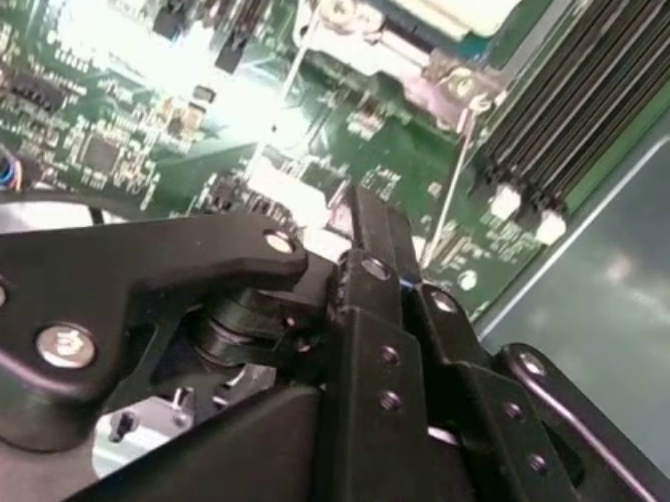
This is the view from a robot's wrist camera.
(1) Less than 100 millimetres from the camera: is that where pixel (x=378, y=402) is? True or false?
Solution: True.
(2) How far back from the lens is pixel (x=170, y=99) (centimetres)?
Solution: 21.8 centimetres.
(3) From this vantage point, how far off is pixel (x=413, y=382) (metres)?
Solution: 0.093 metres.
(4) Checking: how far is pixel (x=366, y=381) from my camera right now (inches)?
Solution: 3.4 inches.
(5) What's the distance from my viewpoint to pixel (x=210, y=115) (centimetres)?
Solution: 22.1 centimetres.
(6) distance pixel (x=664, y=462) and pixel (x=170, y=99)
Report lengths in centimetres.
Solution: 18.6 centimetres.
